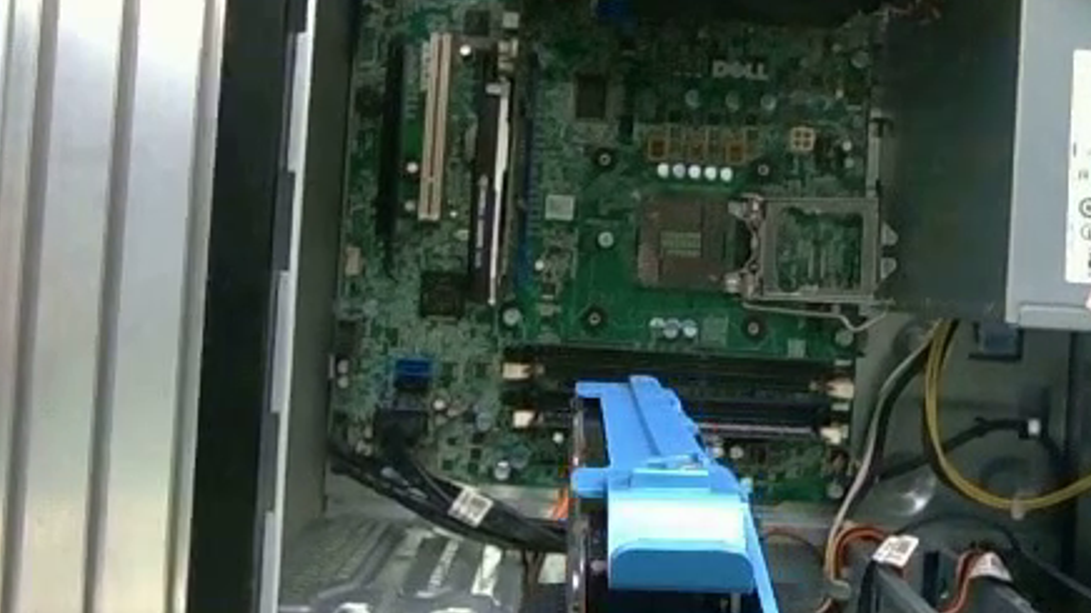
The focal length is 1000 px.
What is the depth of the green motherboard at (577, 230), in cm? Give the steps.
True size ≈ 24.6 cm
Edge pixels: (345, 214), (879, 251)
Size in the image = √((879 - 345)² + (251 - 214)²) = 535 px
Distance from the camera = focal length · true size / size in the image = 1000 · 24.6 / 535 = 46.0 cm
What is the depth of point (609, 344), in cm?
46.4
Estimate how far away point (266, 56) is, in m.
0.308
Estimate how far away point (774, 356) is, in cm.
46.5
